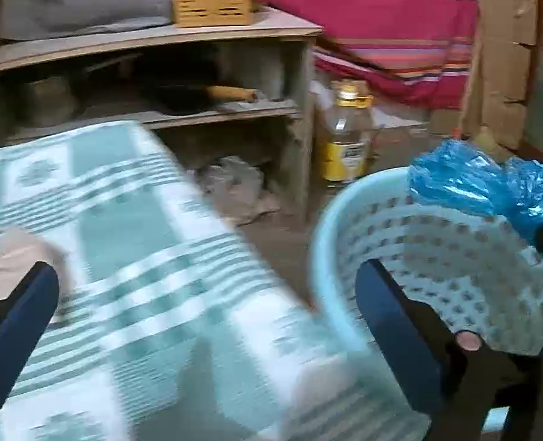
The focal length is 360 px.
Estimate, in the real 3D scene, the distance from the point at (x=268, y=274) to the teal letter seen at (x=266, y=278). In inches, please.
Teal letter not found
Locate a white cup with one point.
Can't see any white cup
